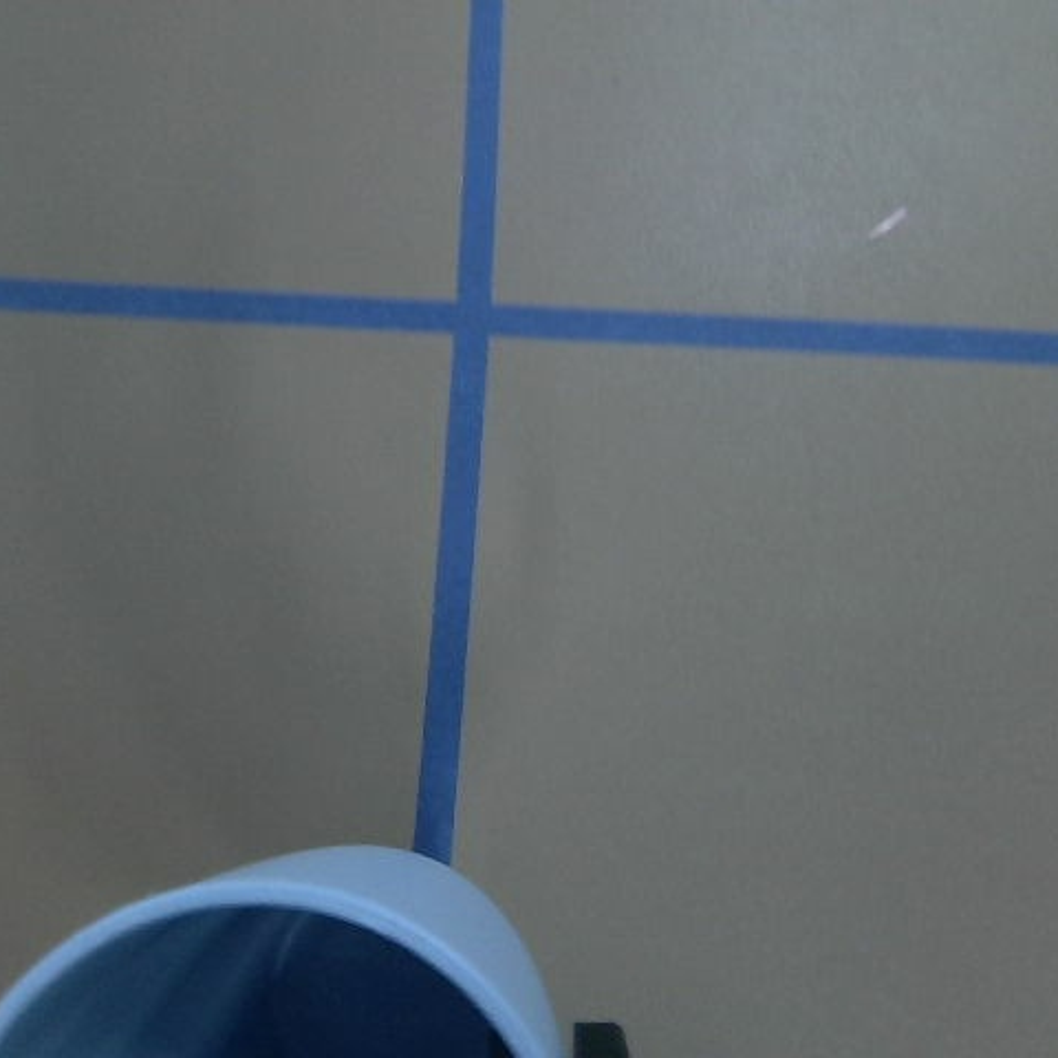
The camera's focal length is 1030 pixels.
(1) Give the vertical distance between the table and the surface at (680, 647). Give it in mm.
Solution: ~0 mm
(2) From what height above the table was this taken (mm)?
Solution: ~275 mm
